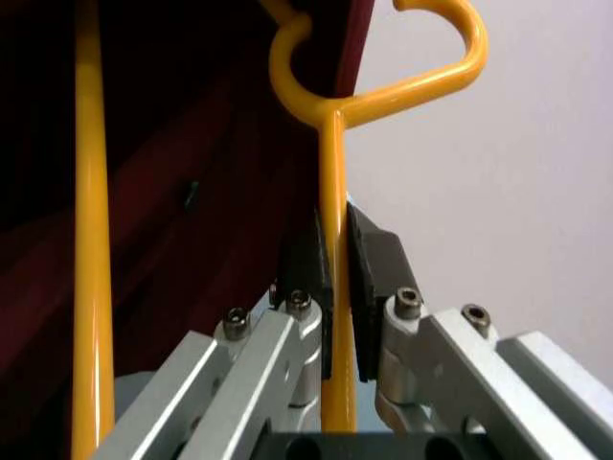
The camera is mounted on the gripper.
dist the spot at pixel (528, 182) to the spot at pixel (422, 237) in meters? Use a full sentence.
=> Measured point to point, the spot at pixel (528, 182) and the spot at pixel (422, 237) are 0.173 m apart.
The spot at pixel (474, 201) is how far from the camera in meters? Use a full sentence.
=> Seen from the camera, the spot at pixel (474, 201) lies at a depth of 0.521 m.
Taking depth into account, what's the distance between the spot at pixel (474, 201) and the spot at pixel (522, 98) in meters? Use a full sentence.
=> The spot at pixel (474, 201) and the spot at pixel (522, 98) are 0.138 m apart.
